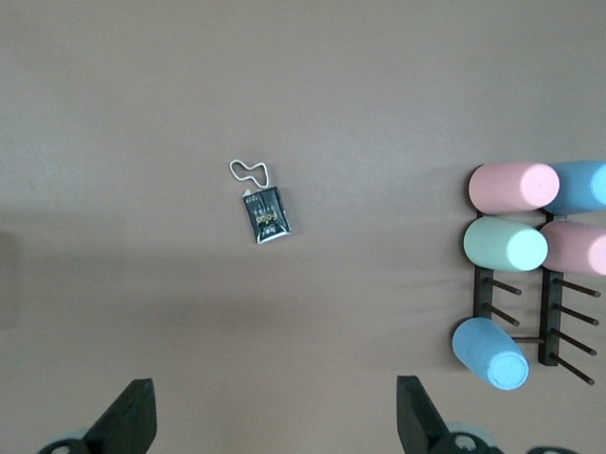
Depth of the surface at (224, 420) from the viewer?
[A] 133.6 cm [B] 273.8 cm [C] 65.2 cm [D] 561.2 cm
C
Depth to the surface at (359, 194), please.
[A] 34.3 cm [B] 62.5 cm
B
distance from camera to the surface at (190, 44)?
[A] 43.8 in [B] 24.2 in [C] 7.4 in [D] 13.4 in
B
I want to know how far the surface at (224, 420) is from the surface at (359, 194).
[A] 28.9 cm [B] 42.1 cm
B
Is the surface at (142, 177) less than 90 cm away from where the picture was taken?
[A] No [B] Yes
B
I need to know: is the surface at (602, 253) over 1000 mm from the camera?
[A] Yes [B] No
B
